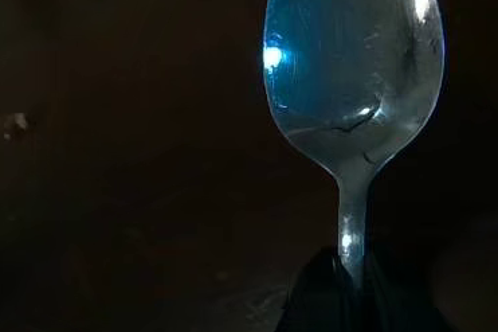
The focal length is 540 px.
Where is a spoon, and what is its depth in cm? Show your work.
Location: (352, 54)
Opposite edges: (266, 84), (440, 84)
Size in the image = 440 - 266 = 174 px
Real size ≈ 3.8 cm
Distance from the camera = focal length × real size / size in the image = 540 × 3.8 / 174 = 11.8 cm
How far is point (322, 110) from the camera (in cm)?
11.7
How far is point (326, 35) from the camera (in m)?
0.117
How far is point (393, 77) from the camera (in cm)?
11.2
